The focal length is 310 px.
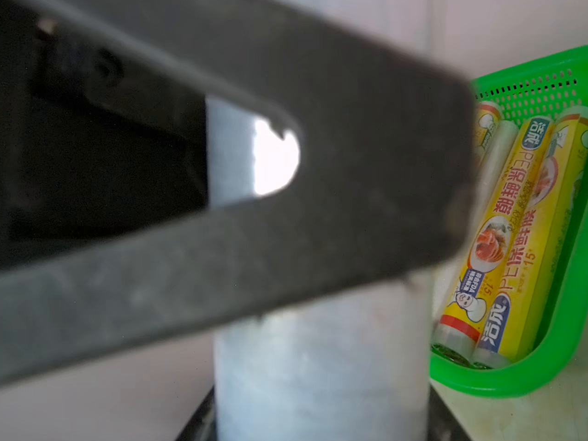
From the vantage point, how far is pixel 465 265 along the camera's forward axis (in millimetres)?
321

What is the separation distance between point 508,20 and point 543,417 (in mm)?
499

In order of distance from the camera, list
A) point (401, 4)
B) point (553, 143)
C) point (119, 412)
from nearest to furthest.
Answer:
point (401, 4)
point (553, 143)
point (119, 412)

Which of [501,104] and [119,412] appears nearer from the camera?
[501,104]

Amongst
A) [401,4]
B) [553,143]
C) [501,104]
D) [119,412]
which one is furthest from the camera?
[119,412]

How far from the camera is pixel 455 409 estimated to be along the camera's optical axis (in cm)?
29.0

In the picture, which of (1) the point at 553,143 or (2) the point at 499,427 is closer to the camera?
(2) the point at 499,427

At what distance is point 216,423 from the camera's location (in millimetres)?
81

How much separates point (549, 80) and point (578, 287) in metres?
0.276

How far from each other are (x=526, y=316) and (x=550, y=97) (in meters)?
0.265

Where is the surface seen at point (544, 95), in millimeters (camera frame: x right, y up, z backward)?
(312, 144, -357)

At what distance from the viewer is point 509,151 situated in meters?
0.383

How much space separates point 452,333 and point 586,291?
0.391 ft

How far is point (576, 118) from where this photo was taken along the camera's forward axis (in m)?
0.328

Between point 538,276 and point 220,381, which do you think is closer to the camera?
point 220,381

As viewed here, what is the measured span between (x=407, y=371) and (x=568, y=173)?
1.207 ft

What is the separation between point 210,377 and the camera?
1.882ft

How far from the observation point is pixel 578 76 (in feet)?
1.057

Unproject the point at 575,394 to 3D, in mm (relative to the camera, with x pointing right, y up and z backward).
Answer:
(227, -130, -236)

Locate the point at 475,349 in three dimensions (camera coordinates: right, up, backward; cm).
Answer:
(16.3, -10.7, -26.9)

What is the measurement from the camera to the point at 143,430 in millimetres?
537

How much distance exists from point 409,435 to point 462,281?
29.4cm

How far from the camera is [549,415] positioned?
0.240m
